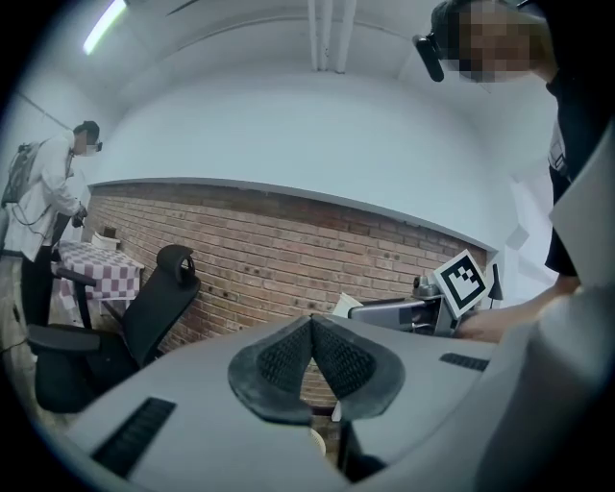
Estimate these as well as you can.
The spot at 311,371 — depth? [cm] I'd say 70.8 cm.
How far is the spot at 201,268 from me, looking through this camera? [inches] Looks like 30.5 in.
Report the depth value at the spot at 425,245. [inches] Somewhere near 32.0 in.
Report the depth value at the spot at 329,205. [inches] I'd say 32.6 in.
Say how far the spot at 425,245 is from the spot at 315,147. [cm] About 91.9 cm apart.
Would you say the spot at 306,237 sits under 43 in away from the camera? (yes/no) yes
